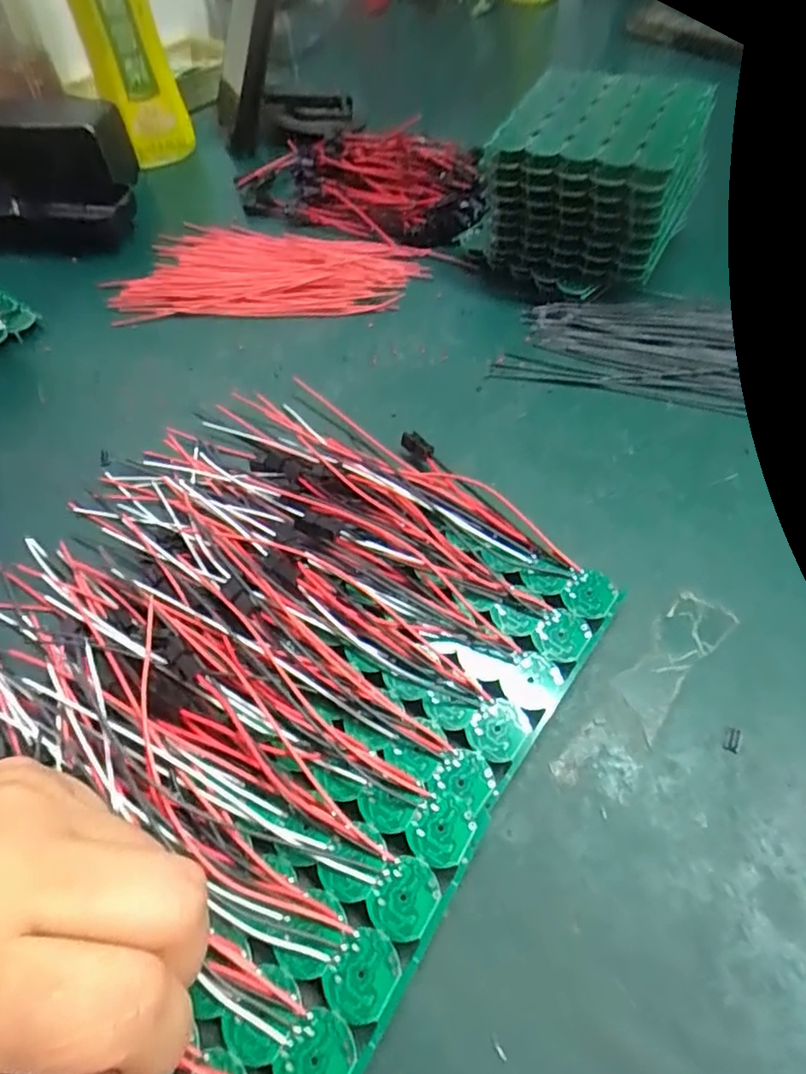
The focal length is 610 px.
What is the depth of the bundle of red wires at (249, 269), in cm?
39.3
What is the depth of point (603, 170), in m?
0.30
